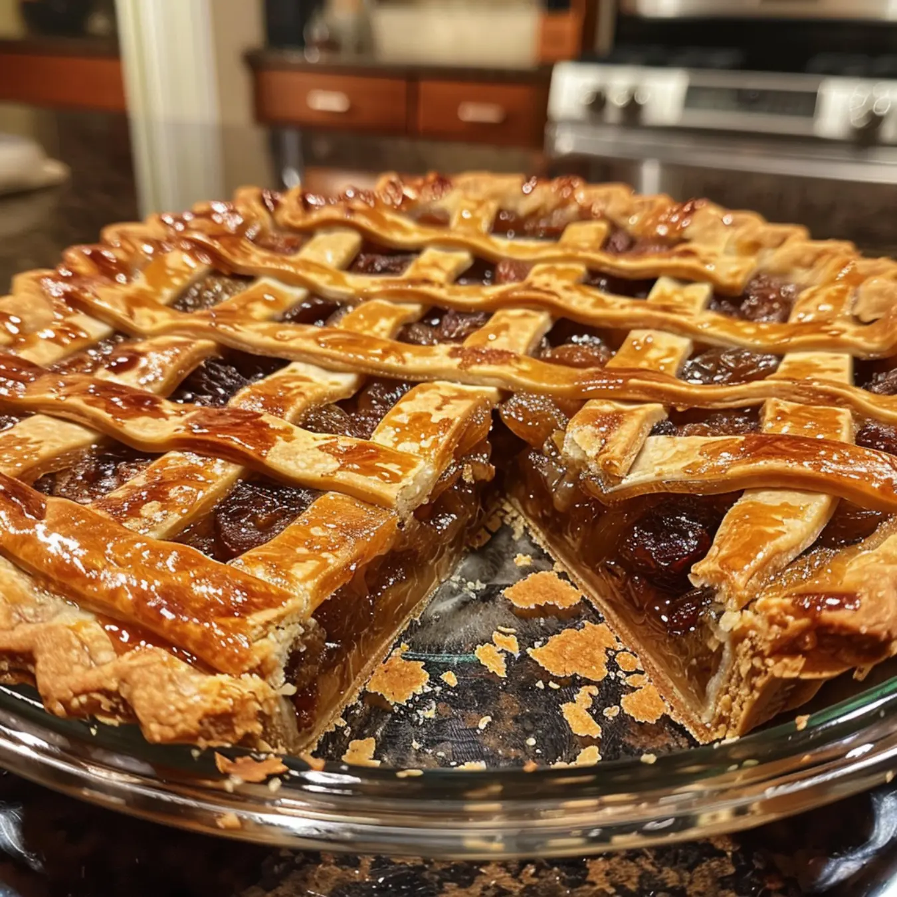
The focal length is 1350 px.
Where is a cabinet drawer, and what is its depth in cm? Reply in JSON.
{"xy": [331, 99], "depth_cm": 391.5}
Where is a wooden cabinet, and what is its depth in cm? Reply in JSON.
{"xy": [402, 98], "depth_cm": 381.1}
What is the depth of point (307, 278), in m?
2.077
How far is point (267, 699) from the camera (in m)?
1.550
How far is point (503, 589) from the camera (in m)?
1.829
